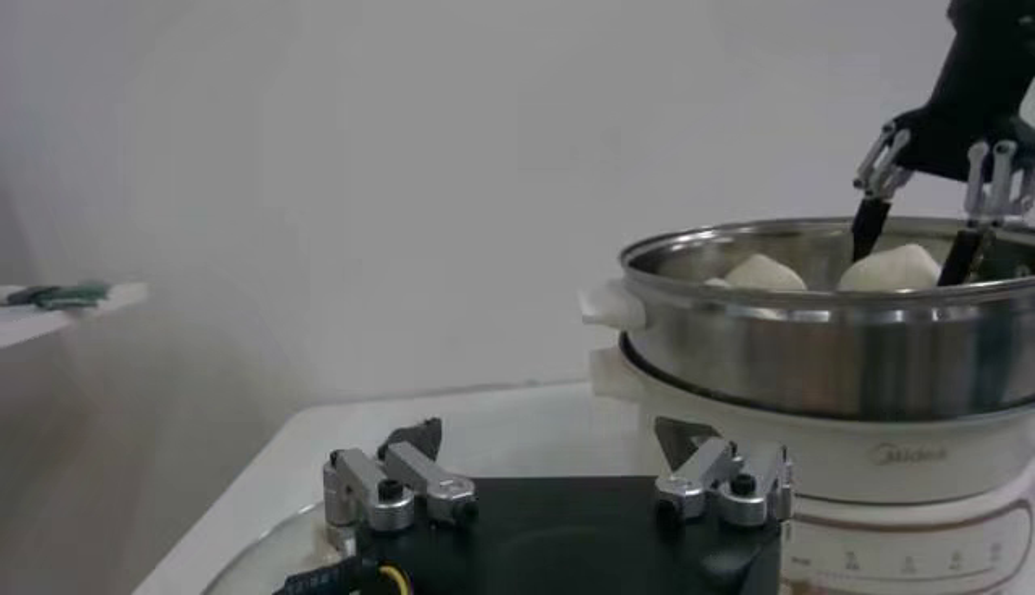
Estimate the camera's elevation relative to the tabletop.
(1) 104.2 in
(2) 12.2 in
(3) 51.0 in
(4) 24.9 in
(2)
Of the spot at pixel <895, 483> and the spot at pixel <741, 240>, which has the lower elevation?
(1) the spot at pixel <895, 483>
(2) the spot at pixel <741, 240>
(1)
